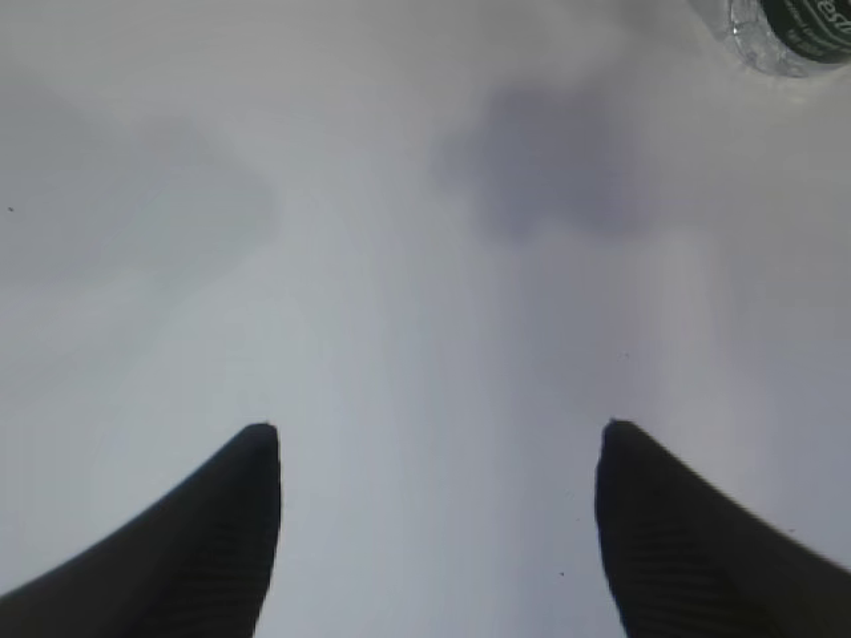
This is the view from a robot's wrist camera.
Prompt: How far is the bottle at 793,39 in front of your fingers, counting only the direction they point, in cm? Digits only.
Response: 17.4

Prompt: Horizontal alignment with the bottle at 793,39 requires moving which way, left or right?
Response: right

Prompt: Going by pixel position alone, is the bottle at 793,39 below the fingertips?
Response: no

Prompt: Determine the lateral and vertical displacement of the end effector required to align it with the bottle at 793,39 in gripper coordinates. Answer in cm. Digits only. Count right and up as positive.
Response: [13.9, 7.4]

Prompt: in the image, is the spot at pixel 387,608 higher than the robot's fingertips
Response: no

